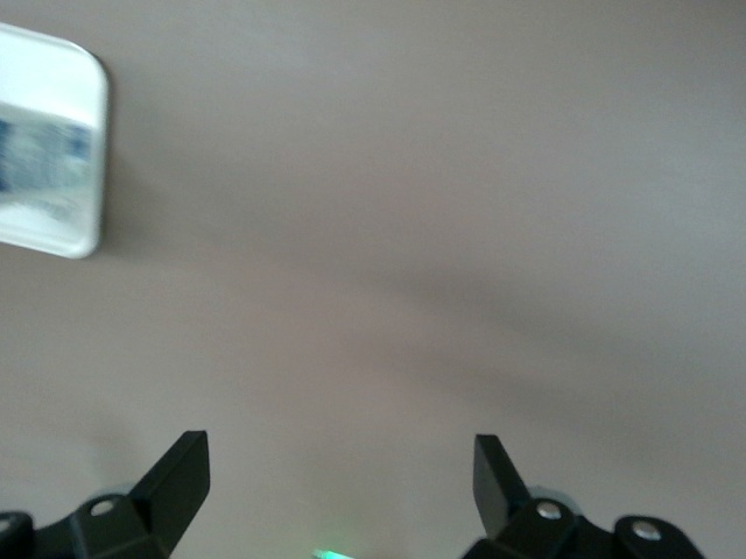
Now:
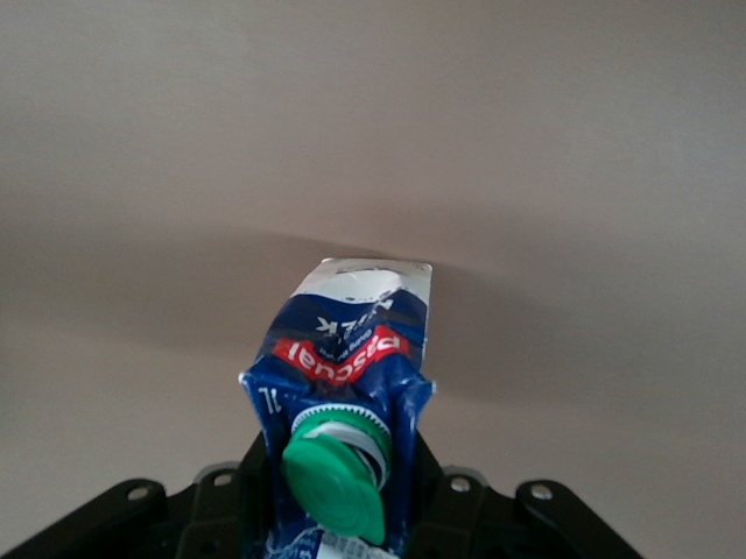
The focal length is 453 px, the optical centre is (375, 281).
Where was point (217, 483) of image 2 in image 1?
on the gripper
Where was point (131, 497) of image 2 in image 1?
on the gripper
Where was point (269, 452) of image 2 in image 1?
on the gripper
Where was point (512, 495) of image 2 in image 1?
on the gripper
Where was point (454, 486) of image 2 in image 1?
on the gripper
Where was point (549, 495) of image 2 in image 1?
on the gripper
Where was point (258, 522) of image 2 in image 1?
on the gripper
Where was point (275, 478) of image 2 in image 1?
on the gripper
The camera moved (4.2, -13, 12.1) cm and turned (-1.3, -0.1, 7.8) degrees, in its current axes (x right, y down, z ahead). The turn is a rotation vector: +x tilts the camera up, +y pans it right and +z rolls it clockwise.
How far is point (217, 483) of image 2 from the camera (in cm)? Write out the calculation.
Match in image 1: it moves with the camera, so can't triangulate
Depth by eye: about 11.5 cm
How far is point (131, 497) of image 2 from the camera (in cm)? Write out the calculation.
Match in image 1: it moves with the camera, so can't triangulate
Depth by eye: about 10.7 cm
